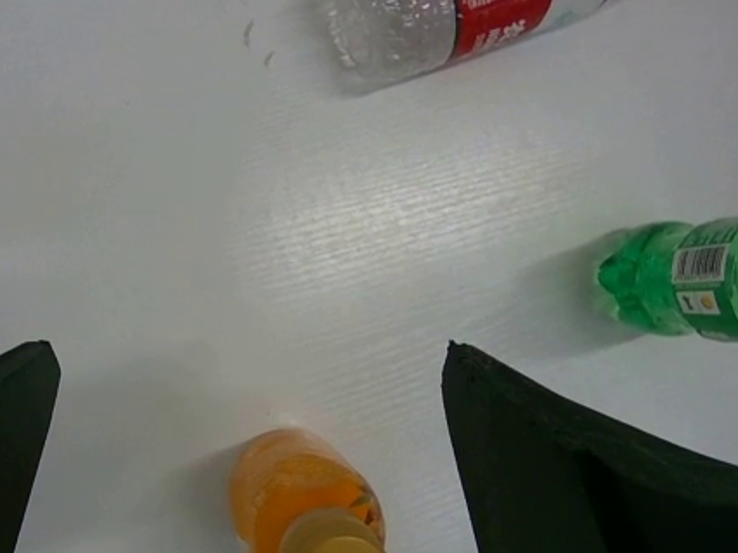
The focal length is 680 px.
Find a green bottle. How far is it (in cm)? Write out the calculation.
Location: (726, 278)
Edge pixels: (708, 224), (708, 337)
Span in pixels = 337 - 224 = 113 px
Actual span ≈ 5.1 cm
Depth = focal length × actual span / span in pixels = 680 × 5.1 / 113 = 30.7 cm
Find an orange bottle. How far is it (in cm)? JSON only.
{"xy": [307, 515], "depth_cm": 26.0}
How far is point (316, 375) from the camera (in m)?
0.35
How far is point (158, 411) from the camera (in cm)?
34.3
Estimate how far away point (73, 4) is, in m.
0.34
